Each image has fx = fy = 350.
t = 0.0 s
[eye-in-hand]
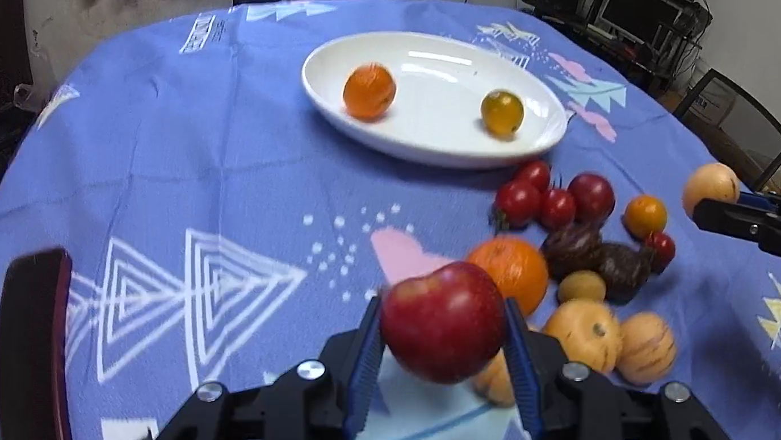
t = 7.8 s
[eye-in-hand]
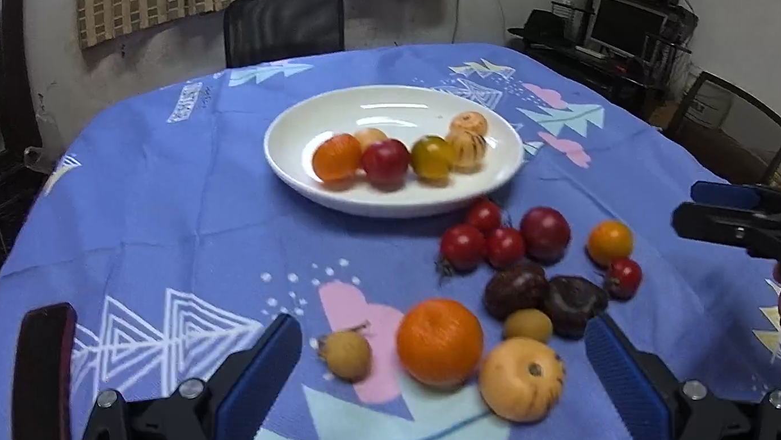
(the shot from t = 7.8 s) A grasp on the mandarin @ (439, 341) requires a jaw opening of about 0.044m.
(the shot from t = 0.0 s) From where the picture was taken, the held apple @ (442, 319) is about 0.097m away.
